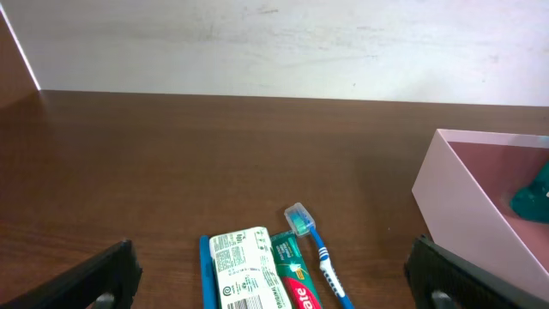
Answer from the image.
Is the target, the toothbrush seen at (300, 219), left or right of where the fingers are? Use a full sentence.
Relative to the end effector, the toothbrush seen at (300, 219) falls on the right.
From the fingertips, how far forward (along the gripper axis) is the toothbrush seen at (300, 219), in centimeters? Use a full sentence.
Measured along the approach axis, the fingertips are short of the toothbrush seen at (300, 219) by 17.2 cm.
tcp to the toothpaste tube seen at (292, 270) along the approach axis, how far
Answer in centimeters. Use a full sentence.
The gripper's remaining advance to be level with the toothpaste tube seen at (292, 270) is 10.7 cm.
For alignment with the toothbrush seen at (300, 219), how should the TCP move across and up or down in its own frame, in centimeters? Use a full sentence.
In the end effector's frame, pointing the fingers straight at the toothbrush seen at (300, 219) calls for a shift of 2.8 cm right and 12.4 cm down.
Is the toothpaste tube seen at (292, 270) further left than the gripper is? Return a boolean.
False
